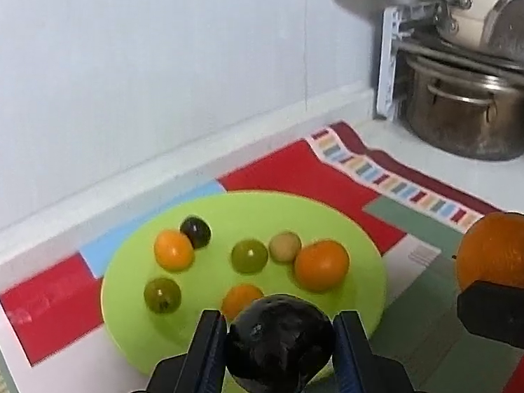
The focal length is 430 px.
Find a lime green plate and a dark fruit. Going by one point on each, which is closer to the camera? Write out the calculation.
Lime green plate: at (149, 337), depth: about 28.3 cm
Dark fruit: at (281, 340), depth: about 10.9 cm
Compare the depths: 10.9 < 28.3
Closer: dark fruit
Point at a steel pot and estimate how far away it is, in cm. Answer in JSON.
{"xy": [476, 115], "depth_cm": 47.4}
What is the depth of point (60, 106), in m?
0.308
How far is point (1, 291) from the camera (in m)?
0.308
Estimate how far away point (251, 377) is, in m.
0.109
